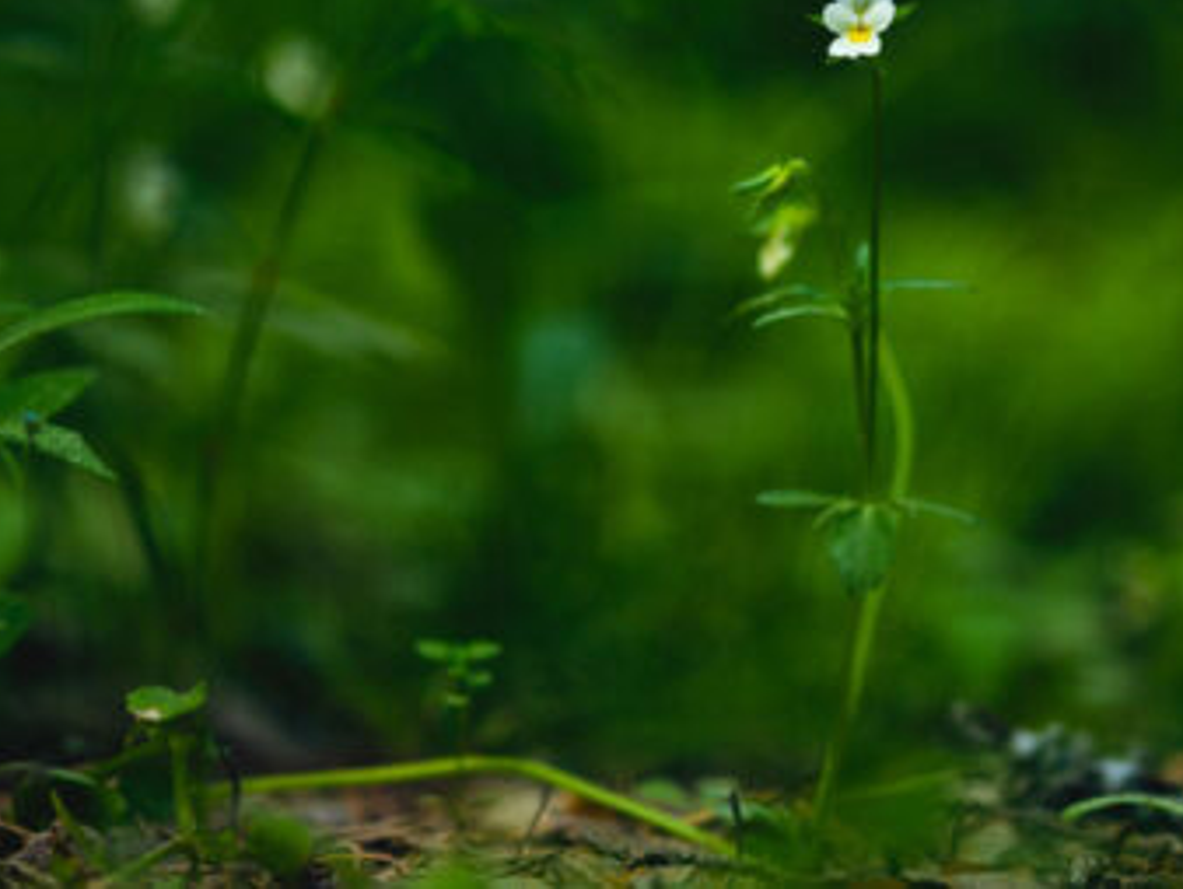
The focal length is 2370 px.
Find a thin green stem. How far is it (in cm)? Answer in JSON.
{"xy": [866, 456], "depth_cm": 37.3}
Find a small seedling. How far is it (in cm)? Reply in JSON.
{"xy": [869, 351], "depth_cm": 37.7}
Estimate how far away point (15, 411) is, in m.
0.36
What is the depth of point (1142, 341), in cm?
86.7
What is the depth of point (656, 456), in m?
0.76
